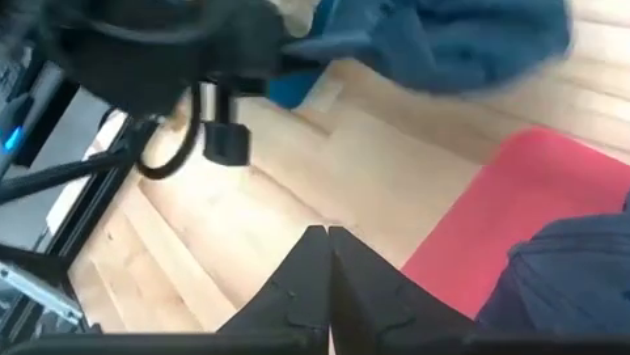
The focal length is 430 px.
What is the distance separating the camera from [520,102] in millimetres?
370

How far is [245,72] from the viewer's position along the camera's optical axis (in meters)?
0.29

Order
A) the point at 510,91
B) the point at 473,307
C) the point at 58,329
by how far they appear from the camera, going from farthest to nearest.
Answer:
the point at 58,329 → the point at 510,91 → the point at 473,307

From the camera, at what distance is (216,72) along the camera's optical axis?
266 millimetres

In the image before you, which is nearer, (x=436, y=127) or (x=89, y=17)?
(x=89, y=17)

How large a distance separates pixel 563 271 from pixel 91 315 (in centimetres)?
61.6

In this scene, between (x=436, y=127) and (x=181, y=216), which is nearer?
(x=436, y=127)

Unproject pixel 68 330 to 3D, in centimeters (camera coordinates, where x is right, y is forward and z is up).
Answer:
(-37.8, 62.6, -23.5)

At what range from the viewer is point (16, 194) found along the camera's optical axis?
0.60 meters

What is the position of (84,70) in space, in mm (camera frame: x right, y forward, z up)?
(-116, 204, 54)

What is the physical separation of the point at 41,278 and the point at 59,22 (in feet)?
2.05

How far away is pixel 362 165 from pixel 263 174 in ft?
0.44

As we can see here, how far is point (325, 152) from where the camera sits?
1.546 ft

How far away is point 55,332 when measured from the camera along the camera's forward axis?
64.7 cm

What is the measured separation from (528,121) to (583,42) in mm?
78

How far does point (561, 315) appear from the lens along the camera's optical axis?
26.0 centimetres

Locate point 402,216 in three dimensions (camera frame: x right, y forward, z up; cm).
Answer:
(7.9, 39.3, -3.6)

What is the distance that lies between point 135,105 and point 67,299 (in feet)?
1.82

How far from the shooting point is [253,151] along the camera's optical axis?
0.54 m

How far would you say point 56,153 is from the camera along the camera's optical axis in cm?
89.8

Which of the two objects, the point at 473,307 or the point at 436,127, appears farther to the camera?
the point at 436,127

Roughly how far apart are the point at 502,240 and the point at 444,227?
4.3 centimetres

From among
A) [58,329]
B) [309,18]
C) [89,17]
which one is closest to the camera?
[89,17]
